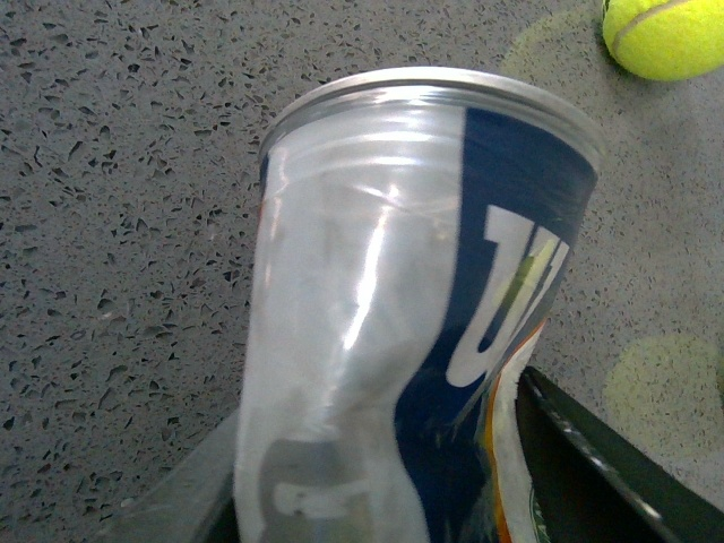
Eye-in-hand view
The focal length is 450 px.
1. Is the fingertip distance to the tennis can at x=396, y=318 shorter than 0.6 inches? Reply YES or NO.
NO.
